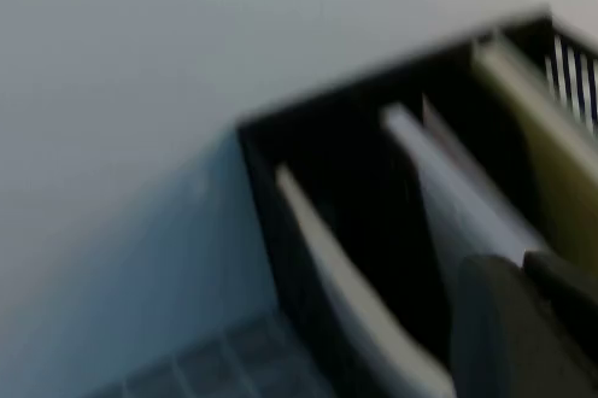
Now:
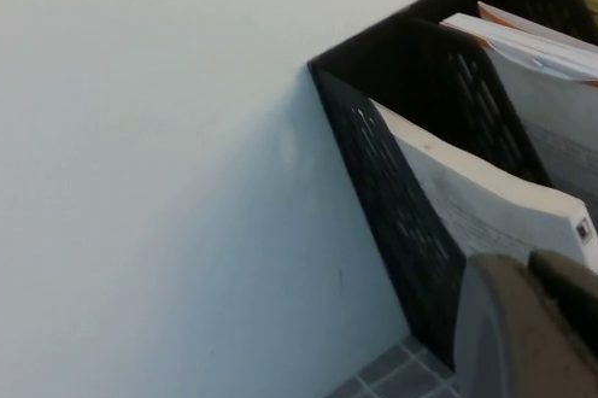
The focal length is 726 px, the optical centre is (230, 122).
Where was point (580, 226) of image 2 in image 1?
out of view
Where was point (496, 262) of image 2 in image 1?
on the gripper
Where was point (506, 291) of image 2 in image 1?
on the gripper
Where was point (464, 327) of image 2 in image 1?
on the gripper
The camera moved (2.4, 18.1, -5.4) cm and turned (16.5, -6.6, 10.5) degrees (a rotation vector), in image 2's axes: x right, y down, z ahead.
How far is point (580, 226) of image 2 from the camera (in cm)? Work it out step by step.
Same point in image 1: out of view, so can't triangulate
Depth ≈ 34.3 cm
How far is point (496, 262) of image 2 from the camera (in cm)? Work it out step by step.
Same point in image 1: it moves with the camera, so can't triangulate
Depth ≈ 10.6 cm
